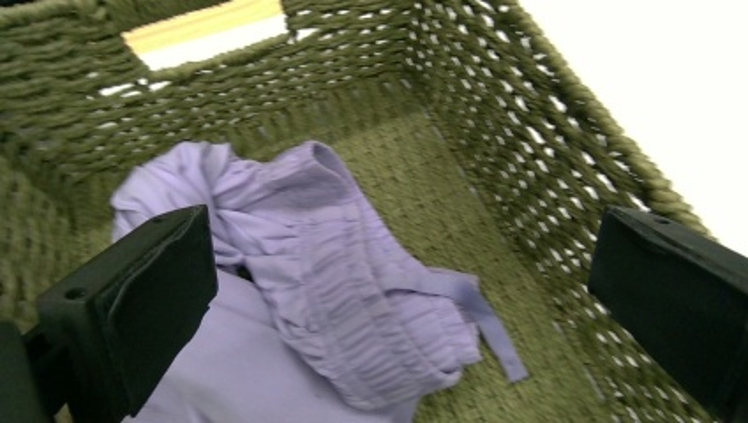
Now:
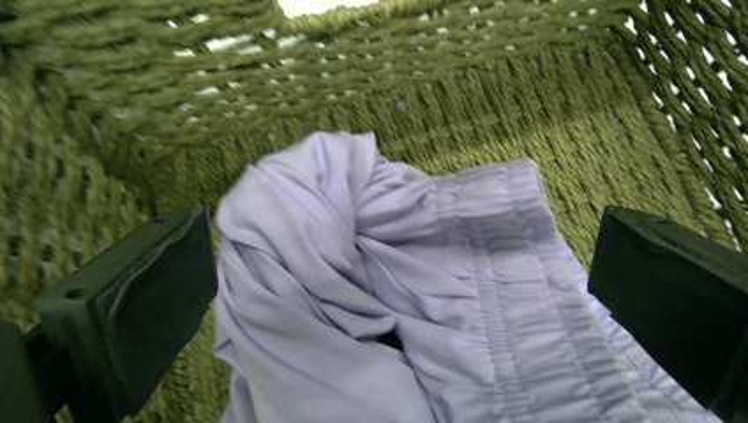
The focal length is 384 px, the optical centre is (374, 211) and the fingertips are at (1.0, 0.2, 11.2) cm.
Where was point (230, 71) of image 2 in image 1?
[120, 109]
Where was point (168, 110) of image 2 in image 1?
[79, 140]
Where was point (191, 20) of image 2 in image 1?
[86, 76]
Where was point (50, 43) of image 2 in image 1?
out of view
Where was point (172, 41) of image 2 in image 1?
[74, 90]
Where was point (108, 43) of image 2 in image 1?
[29, 94]
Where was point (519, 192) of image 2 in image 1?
[302, 158]
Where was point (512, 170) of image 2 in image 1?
[300, 146]
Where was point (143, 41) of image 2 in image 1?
[54, 91]
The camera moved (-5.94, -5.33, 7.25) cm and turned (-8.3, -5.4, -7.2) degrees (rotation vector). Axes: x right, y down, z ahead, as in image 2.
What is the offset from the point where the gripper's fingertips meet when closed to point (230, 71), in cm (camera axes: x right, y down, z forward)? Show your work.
Same point in image 1: (120, 109)
Lens distortion: small
Without the rotation = (120, 109) rotated by (8.3, 5.4, 7.2) degrees = (175, 25)
Parallax in x = 175 - 230 = -55 px
Pixels from centre = 175 - 374 = -199 px
Depth = (focal length * move right - pixels from centre * move ahead) / parallax = (384 * (-5.94) - (-199) * 7.25) / (-55) = (-2280.96 - (-1442.75)) / (-55) = -838.21 / (-55) = 15.2 cm
Right of the camera = (x - centre x) * depth / focal length = (230 - 374) * 15.2 / 384 = -5.7 cm
Down from the camera = (y - centre y) * depth / focal length = (71 - 211) * 15.2 / 384 = -5.5 cm
From the fingertips = (right, down, depth) - fingertips = (-5.7, -5.5, 15.2) - (1.0, 0.2, 11.2) = (-6.7, -5.7, 4.0) cm
Between the fingers? no
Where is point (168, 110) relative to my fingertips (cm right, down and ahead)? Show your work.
Same point in image 1: (79, 140)
Lens distortion: small
Without the rotation = (79, 140) rotated by (8.3, 5.4, 7.2) degrees = (136, 53)
Parallax in y = 53 - 110 = -57 px
Pixels from centre = 53 - 211 = -158 px
Depth = (focal length * move down - pixels from centre * move ahead) / parallax = (384 * (-5.33) - (-158) * 7.25) / (-57) = (-2046.72 - (-1145.5)) / (-57) = -901.22 / (-57) = 15.8 cm
Right of the camera = (x - centre x) * depth / focal length = (168 - 374) * 15.8 / 384 = -8.5 cm
Down from the camera = (y - centre y) * depth / focal length = (110 - 211) * 15.8 / 384 = -4.2 cm
From the fingertips = (right, down, depth) - fingertips = (-8.5, -4.2, 15.8) - (1.0, 0.2, 11.2) = (-9.5, -4.4, 4.6) cm
Between the fingers? no
